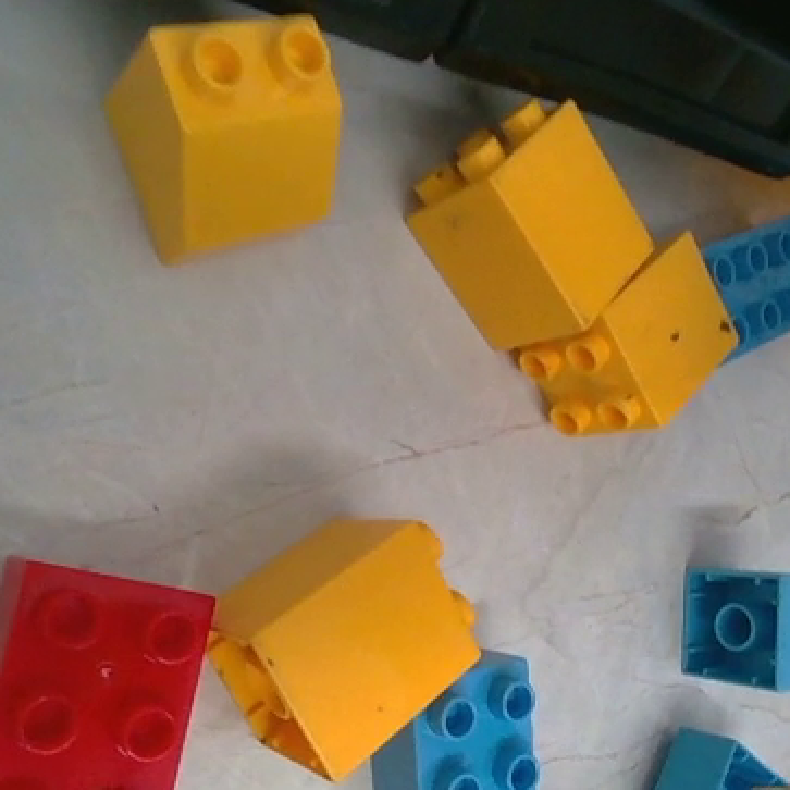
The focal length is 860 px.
Prompt: Teleop here, how wide is the yellow brick at (527, 227) so I can set the jaws? Tell me briefly.
Response: 44 mm wide.

Prompt: The yellow lego at (223, 109) is how far from the camera? Tell me briefly.
Response: Around 140 mm.

Prompt: Tell me how far into the scene the yellow brick at (527, 227) sits, measured from the camera. Tell me briefly.
Response: 175 mm.

